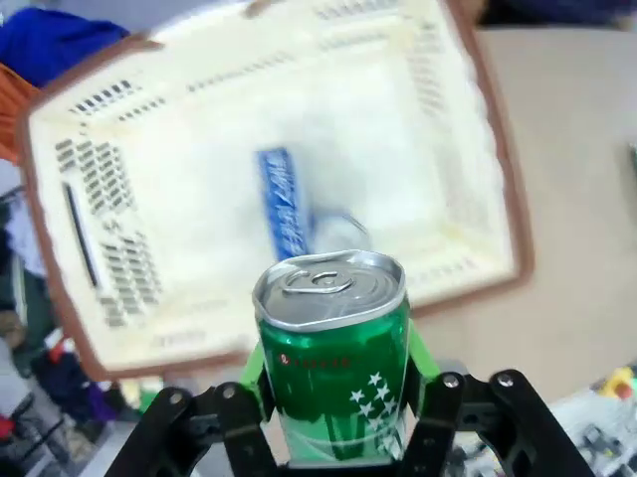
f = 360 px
Between the surface at (x=275, y=117) and the can @ (x=333, y=348), the distance is 37.0 cm.
Between the cream basket @ (x=101, y=229) and the surface at (x=573, y=46), the distance is 67.3 cm.
In this image, the depth of the surface at (x=380, y=62) is roughly 39.7 cm.
The depth of the cream basket @ (x=101, y=229) is 33.0 cm.
As the crow flies, the surface at (x=380, y=62) to the surface at (x=285, y=130) is 14.5 cm.
The estimated depth of the can @ (x=333, y=348) from the camera is 9.8 cm.
From where the picture was taken, the surface at (x=393, y=48) is about 37.7 cm away.
